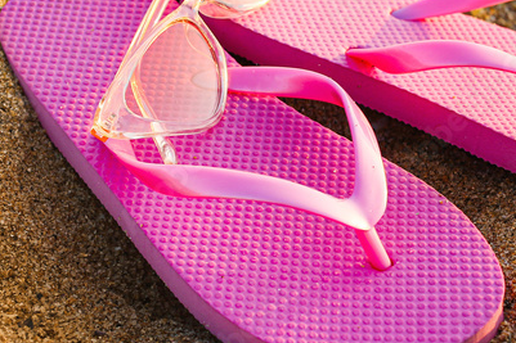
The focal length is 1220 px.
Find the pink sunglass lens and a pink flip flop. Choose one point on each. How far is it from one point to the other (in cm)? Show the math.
Pink sunglass lens: pixel (176, 79), depth ≈ 48.0 cm
Pink flip flop: pixel (510, 89), depth ≈ 50.5 cm
Offset across the image ≈ 13.5 cm
Depth offset = 50.5 - 48.0 = 2.5 cm
Straight-line distance = √(offset across the image² + depth offset²) = √(13.5² + 2.5²) = 13.7 cm
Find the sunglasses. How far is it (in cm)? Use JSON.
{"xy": [182, 35], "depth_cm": 48.9}
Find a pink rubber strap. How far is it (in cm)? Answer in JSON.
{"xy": [501, 59], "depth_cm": 47.1}
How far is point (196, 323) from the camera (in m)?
0.437
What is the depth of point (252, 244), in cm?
45.1
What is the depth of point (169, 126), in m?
0.476
